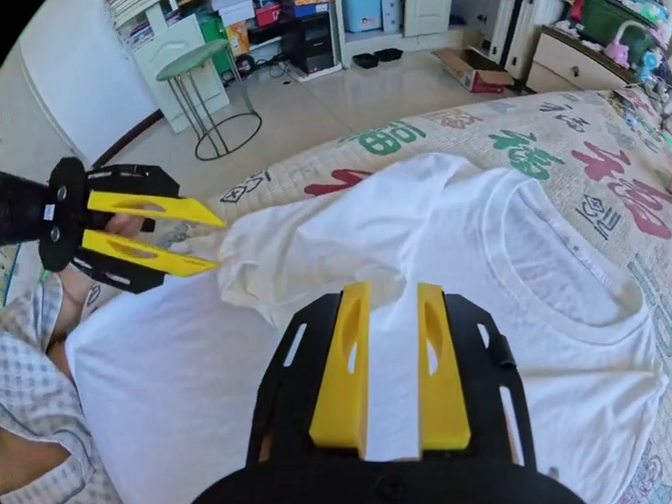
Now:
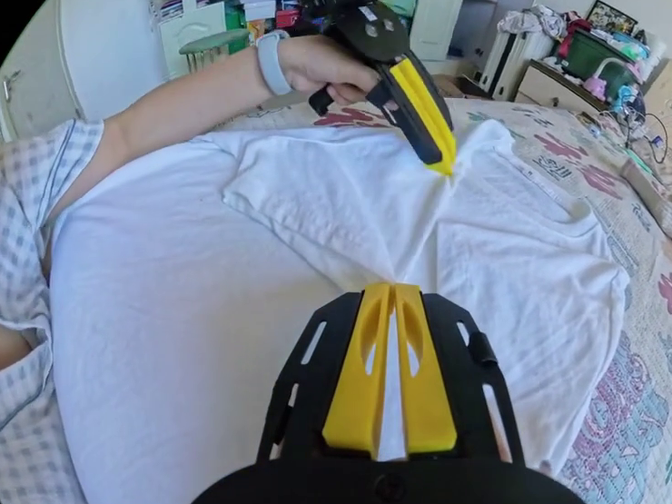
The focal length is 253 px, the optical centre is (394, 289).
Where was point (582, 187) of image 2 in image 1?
[632, 238]
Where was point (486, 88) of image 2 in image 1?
[497, 59]
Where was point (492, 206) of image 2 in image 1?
[529, 326]
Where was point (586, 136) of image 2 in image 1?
[624, 131]
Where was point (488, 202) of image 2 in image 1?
[524, 319]
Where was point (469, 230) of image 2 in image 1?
hidden
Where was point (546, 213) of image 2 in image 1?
[591, 312]
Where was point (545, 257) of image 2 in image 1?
[581, 387]
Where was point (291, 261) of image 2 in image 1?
hidden
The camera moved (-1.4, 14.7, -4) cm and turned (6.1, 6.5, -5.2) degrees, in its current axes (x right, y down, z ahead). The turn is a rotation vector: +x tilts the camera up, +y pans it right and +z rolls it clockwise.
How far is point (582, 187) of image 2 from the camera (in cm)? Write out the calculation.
Match in image 1: (632, 238)
Lens distortion: too large to triangulate
Depth by eye ≈ 31.1 cm
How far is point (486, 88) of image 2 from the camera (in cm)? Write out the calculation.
Match in image 1: (497, 59)
Lens distortion: too large to triangulate
Depth by eye ≈ 135.8 cm
